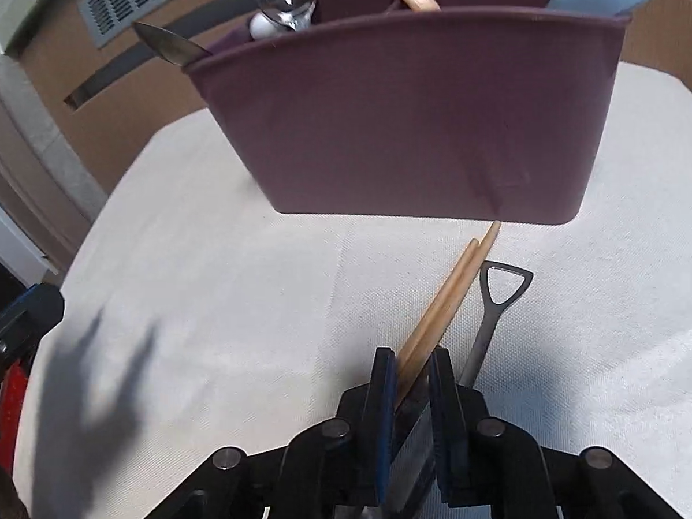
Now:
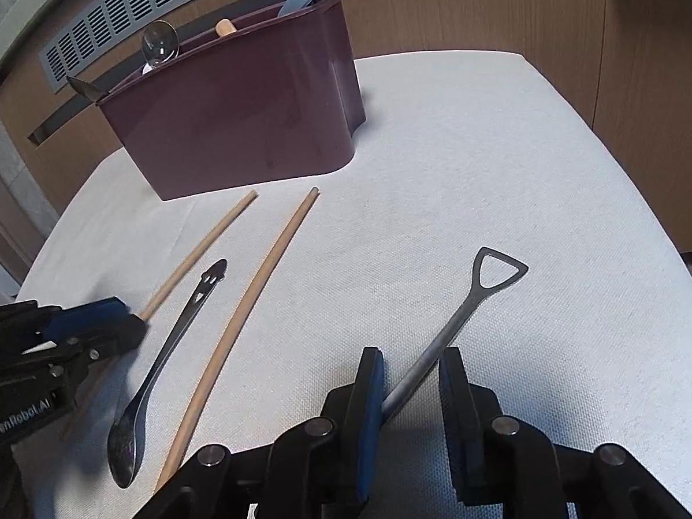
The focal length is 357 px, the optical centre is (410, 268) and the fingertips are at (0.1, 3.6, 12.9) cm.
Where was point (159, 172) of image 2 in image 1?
[277, 175]
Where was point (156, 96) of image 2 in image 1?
[289, 72]
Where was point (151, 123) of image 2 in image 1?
[272, 107]
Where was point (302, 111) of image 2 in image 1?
[565, 138]
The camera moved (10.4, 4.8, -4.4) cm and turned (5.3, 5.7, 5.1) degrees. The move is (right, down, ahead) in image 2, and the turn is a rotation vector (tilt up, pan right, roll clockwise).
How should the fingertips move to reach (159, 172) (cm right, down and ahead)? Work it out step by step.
In image 1: (277, 175)
Lens distortion: too large to triangulate
Depth by eye ≈ 21.4 cm
Right of the camera ≈ -19.0 cm
Down from the camera ≈ -7.2 cm
Offset = (right, down, depth) − fingertips = (-19.0, -7.2, 21.4) − (0.1, 3.6, 12.9) = (-19.1, -10.8, 8.5) cm
Between the fingers? no
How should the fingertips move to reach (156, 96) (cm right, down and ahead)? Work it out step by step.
In image 1: (289, 72)
Lens distortion: too large to triangulate
Depth by eye ≈ 16.1 cm
Right of the camera ≈ -15.9 cm
Down from the camera ≈ -10.7 cm
Offset = (right, down, depth) − fingertips = (-15.9, -10.7, 16.1) − (0.1, 3.6, 12.9) = (-16.0, -14.3, 3.2) cm
Between the fingers? no
